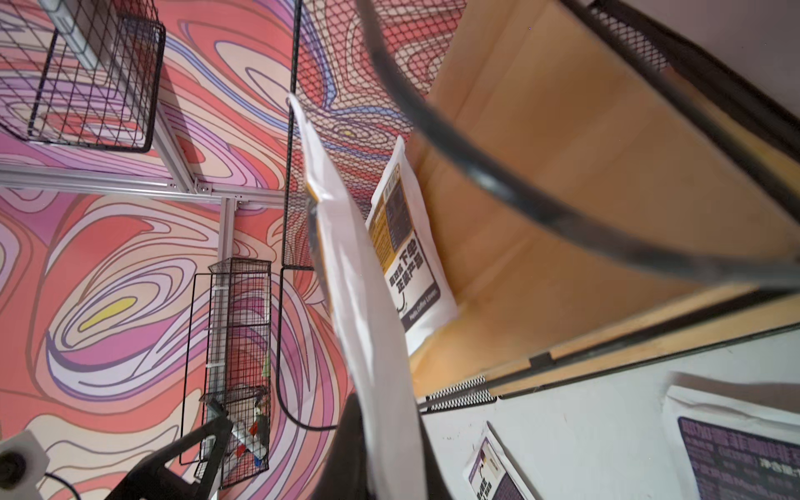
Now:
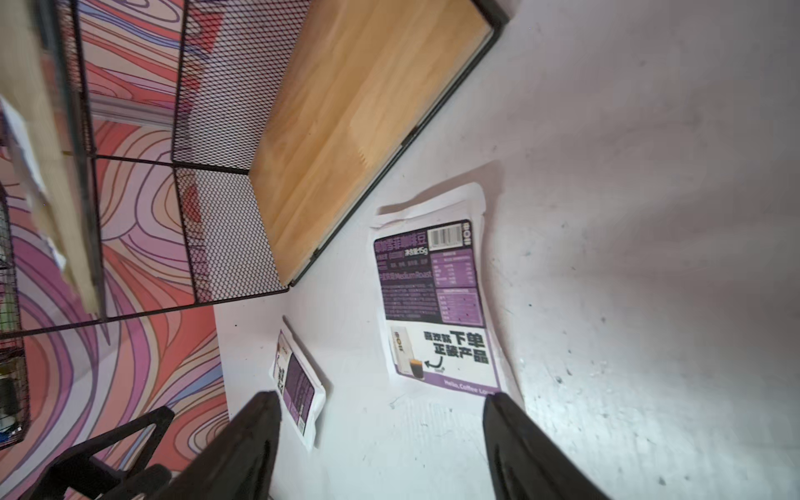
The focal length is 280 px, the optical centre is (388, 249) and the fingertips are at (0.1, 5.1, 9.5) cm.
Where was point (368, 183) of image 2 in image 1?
[667, 349]
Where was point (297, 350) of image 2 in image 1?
[512, 471]
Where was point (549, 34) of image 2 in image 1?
out of view
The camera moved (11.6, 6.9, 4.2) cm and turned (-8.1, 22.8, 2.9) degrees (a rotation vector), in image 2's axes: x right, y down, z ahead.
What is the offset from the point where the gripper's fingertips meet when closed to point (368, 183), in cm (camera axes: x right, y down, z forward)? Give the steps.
Same point in image 1: (667, 349)
Lens distortion: small
Corrected for the turn = (667, 349) rotated by (8.1, -22.8, -2.9) degrees = (499, 280)
Parallax in x = 499 − 368 = 131 px
Pixels from centre = 499 − 388 = 111 px
Depth = (focal length × move right − pixels from centre × move ahead) / parallax = (280 × 11.6 − 111 × 4.2) / 131 = (3248 − 466.2) / 131 = 2781.8 / 131 = 21.2 cm
Right of the camera ≈ -1.5 cm
Down from the camera ≈ -4.6 cm
Offset = (right, down, depth) − fingertips = (-1.5, -4.6, 21.2) − (0.1, 5.1, 9.5) = (-1.6, -9.7, 11.7) cm
Between the fingers? no
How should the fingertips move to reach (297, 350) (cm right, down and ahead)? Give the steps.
Same point in image 1: (512, 471)
Lens distortion: small
Corrected for the turn = (512, 471) rotated by (8.1, -22.8, -2.9) degrees = (396, 395)
Parallax in x = 396 − 297 = 99 px
Pixels from centre = 396 − 388 = 8 px
Depth = (focal length × move right − pixels from centre × move ahead) / parallax = (280 × 11.6 − 8 × 4.2) / 99 = (3248 − 33.6) / 99 = 3214.4 / 99 = 32.5 cm
Right of the camera ≈ -10.6 cm
Down from the camera ≈ 10.9 cm
Offset = (right, down, depth) − fingertips = (-10.6, 10.9, 32.5) − (0.1, 5.1, 9.5) = (-10.7, 5.8, 23.0) cm
Between the fingers? no
